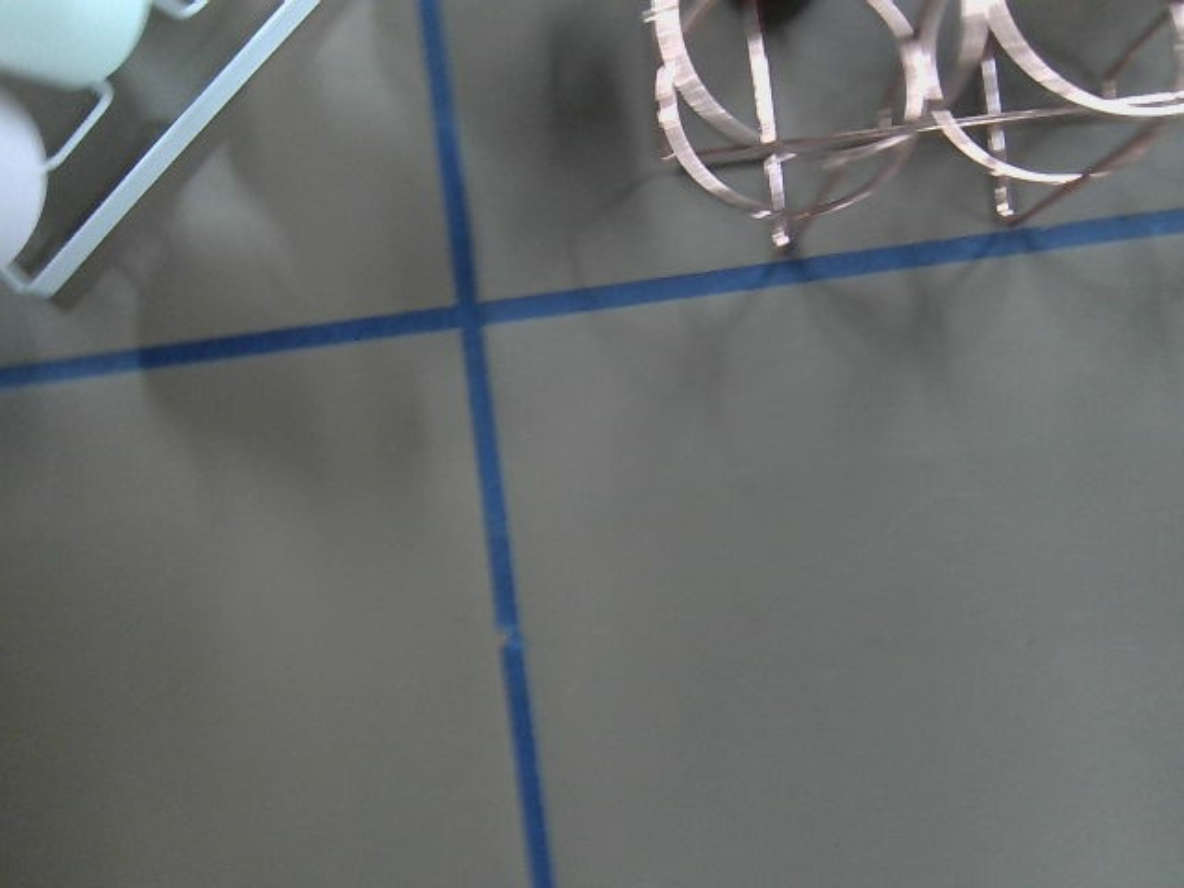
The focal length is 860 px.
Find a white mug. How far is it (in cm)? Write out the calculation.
Location: (23, 148)
Edge pixels: (24, 108), (24, 246)
Span in pixels = 246 - 108 = 138 px
True span ≈ 4.7 cm
Distance from the camera = focal length * true span / span in pixels = 860 * 4.7 / 138 = 29.3 cm
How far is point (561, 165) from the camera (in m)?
0.36
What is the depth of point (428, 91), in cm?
36.2
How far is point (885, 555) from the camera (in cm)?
34.8
